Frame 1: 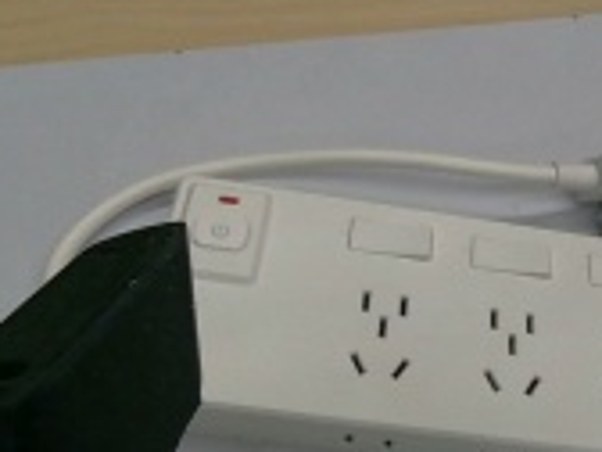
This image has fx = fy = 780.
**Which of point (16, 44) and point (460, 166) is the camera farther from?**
point (16, 44)

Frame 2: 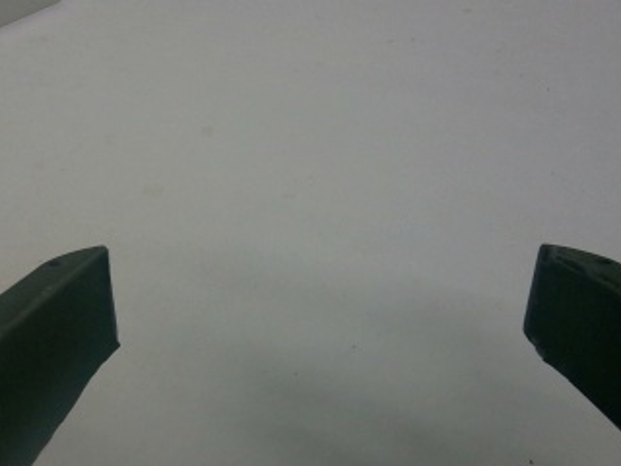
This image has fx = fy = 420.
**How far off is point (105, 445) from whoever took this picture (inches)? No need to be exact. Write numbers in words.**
five inches

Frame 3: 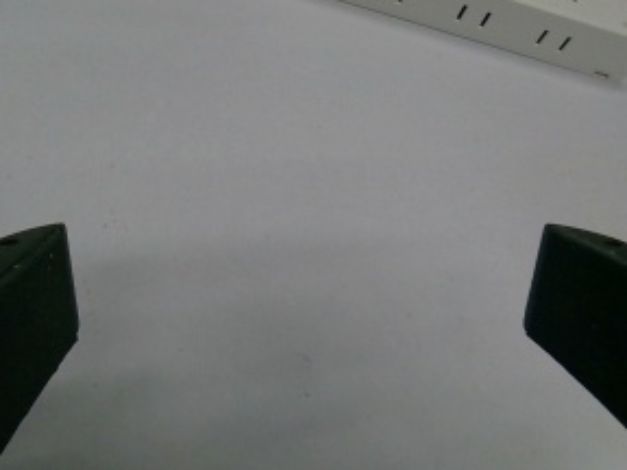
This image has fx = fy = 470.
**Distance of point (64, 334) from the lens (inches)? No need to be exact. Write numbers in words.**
three inches

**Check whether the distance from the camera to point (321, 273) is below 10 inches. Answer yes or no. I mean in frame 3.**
yes

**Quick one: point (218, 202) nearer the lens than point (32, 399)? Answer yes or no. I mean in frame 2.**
no

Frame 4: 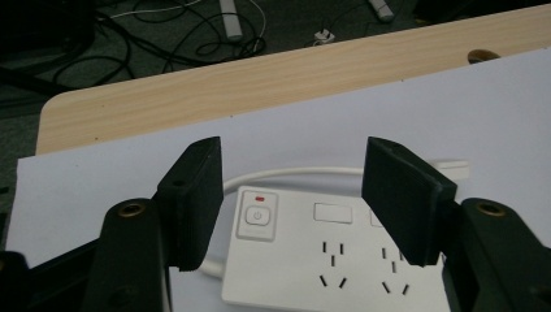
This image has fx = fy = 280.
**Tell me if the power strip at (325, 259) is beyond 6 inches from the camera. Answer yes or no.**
yes

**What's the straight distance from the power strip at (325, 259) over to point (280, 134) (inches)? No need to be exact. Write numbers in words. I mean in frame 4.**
five inches

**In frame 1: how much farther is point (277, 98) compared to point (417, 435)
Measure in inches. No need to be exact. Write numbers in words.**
four inches

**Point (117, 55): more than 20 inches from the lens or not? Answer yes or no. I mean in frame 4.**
yes

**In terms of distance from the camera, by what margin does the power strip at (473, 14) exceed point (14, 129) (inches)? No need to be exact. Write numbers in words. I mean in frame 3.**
four inches

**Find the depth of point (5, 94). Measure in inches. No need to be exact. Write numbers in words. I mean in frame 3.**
six inches

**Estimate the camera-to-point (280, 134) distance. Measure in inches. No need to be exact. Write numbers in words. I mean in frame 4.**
eleven inches

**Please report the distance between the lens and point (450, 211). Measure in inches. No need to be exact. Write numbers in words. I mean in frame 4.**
three inches

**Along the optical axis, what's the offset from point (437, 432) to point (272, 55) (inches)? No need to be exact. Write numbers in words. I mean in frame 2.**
five inches

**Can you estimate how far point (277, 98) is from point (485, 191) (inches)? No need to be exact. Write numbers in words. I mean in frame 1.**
four inches

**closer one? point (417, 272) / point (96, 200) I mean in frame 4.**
point (417, 272)

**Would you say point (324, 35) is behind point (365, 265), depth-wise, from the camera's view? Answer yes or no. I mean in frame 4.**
yes

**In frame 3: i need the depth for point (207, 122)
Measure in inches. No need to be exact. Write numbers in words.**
six inches

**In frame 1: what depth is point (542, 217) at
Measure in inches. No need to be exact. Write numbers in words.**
twelve inches

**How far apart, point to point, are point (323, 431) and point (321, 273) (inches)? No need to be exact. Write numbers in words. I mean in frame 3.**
two inches

